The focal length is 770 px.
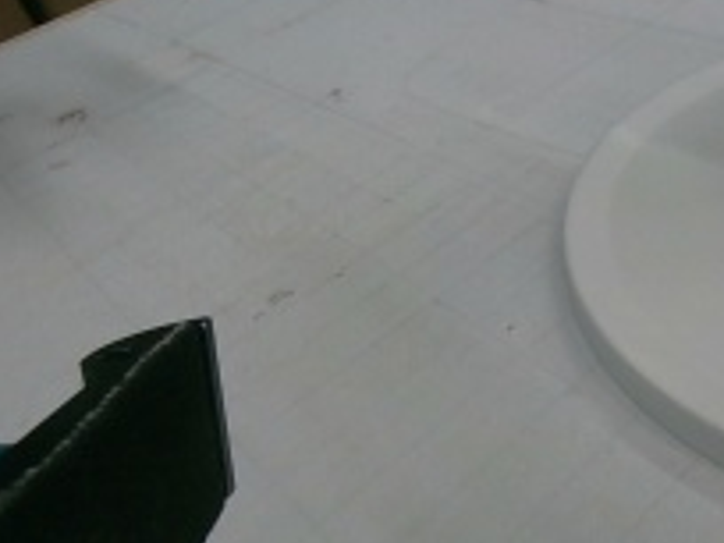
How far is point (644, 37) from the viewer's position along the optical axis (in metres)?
0.333

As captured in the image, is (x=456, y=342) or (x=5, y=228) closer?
(x=456, y=342)

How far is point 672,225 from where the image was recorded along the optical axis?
21.3 cm

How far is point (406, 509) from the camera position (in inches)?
7.25

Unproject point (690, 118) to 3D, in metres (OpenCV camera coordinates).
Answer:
(0.113, -0.053, 0.253)

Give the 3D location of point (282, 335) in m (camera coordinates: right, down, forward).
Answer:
(-0.024, 0.020, 0.251)

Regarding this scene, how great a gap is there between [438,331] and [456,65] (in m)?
0.180

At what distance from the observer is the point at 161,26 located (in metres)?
0.534

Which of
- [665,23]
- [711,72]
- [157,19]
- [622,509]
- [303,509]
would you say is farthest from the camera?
[157,19]

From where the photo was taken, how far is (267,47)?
449 mm

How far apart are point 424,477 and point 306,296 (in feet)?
0.295

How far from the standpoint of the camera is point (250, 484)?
0.680 ft

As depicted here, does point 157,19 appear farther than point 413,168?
Yes

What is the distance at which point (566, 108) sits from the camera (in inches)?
12.04

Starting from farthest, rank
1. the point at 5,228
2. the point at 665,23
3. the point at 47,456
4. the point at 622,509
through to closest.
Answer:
1. the point at 5,228
2. the point at 665,23
3. the point at 622,509
4. the point at 47,456

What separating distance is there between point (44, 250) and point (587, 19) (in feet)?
0.856

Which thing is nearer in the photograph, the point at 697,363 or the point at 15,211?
the point at 697,363

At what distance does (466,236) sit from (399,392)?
0.068 m

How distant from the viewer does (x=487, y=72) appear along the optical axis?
35.0cm

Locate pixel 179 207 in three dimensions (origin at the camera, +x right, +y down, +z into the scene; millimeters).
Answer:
(-72, -26, 336)

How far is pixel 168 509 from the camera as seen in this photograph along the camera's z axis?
0.082 m

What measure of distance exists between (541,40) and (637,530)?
0.263 m

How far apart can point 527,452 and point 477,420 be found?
0.018 m
